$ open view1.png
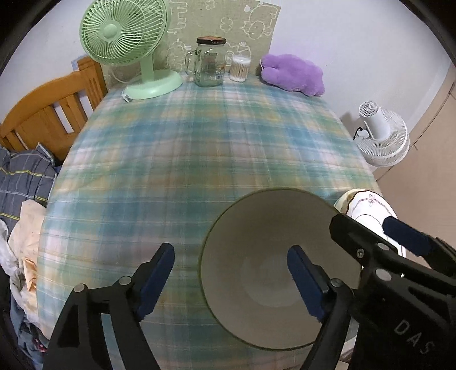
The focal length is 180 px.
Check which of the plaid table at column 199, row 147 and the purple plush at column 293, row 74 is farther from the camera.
the purple plush
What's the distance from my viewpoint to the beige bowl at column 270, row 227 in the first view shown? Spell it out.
one hundred forty-five millimetres
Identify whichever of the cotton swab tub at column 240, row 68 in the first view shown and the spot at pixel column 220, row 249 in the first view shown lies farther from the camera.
the cotton swab tub at column 240, row 68 in the first view shown
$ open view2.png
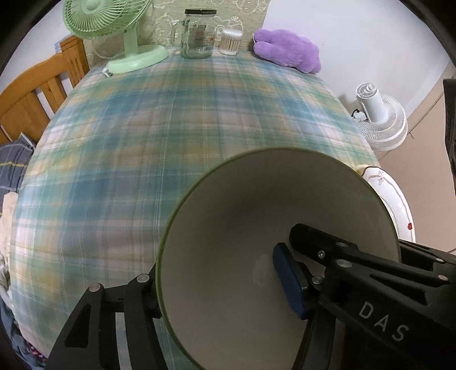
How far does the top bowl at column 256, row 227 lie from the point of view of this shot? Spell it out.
one hundred seventeen millimetres
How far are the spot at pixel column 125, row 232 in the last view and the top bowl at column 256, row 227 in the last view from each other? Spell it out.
one hundred twenty-four millimetres
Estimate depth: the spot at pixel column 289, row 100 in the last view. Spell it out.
two hundred ninety-one millimetres
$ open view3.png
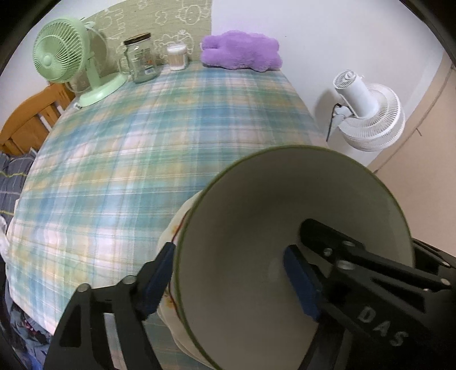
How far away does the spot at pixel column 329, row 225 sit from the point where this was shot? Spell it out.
one hundred eight millimetres
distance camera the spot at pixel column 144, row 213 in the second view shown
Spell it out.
one hundred fifty-nine millimetres
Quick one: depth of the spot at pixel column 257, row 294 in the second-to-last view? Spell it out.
one hundred eight millimetres
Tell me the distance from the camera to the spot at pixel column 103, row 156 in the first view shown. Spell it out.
two hundred fifty-two millimetres
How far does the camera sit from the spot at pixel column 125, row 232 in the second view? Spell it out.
one hundred forty-seven millimetres
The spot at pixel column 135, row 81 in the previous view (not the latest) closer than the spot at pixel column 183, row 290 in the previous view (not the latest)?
no
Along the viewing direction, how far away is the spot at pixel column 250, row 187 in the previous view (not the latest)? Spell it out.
one hundred three millimetres
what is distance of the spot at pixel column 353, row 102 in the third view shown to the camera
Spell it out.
three hundred seventy-five millimetres
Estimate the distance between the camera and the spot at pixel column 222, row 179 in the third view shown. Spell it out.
eighty-four millimetres
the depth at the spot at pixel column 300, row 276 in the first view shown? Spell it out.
eighty-eight millimetres
